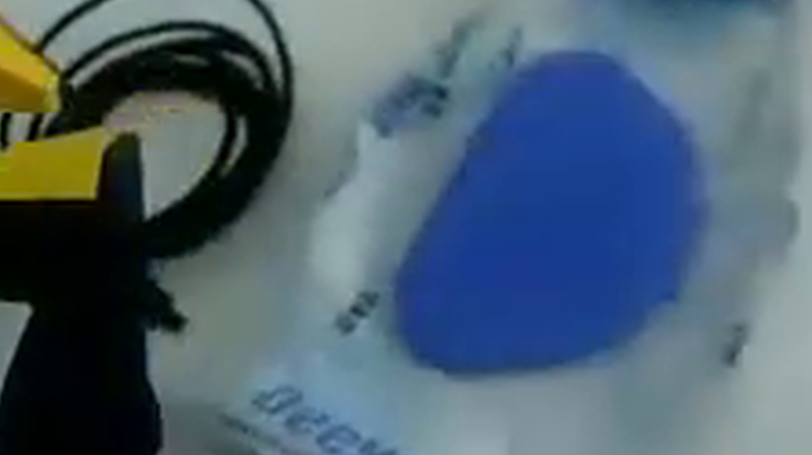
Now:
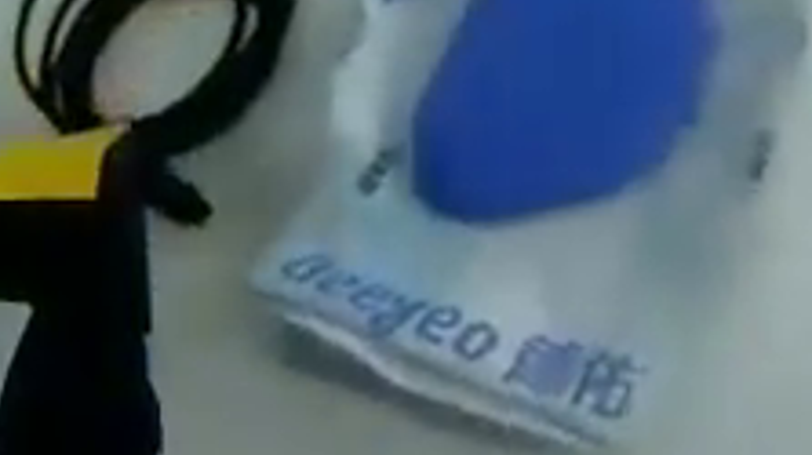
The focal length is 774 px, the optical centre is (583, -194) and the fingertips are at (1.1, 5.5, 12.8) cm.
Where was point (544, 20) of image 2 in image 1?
[535, 180]
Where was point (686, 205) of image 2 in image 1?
[659, 381]
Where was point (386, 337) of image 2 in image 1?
out of view
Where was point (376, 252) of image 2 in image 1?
[349, 395]
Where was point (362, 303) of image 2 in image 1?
[330, 446]
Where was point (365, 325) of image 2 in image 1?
out of view
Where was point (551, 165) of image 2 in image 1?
[529, 326]
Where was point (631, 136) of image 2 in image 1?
[611, 306]
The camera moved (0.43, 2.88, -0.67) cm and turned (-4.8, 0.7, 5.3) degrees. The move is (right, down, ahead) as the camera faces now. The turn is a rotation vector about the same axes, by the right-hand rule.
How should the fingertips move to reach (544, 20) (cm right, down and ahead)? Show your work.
Same point in image 1: (535, 180)
Lens distortion: too large to triangulate
Estimated depth ≈ 21.5 cm
Right of the camera ≈ -1.1 cm
Down from the camera ≈ 6.1 cm
Offset = (right, down, depth) − fingertips = (-1.1, 6.1, 21.5) − (1.1, 5.5, 12.8) = (-2.2, 0.6, 8.7) cm
If I closed now, would that point be between the fingertips? no
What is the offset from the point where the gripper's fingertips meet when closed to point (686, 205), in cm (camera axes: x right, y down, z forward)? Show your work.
Same point in image 1: (659, 381)
Lens distortion: too large to triangulate
Estimated depth ≈ 16.5 cm
Right of the camera ≈ 2.4 cm
Down from the camera ≈ 9.5 cm
Offset = (right, down, depth) − fingertips = (2.4, 9.5, 16.5) − (1.1, 5.5, 12.8) = (1.3, 4.0, 3.7) cm
If I closed now, would that point be between the fingertips? no
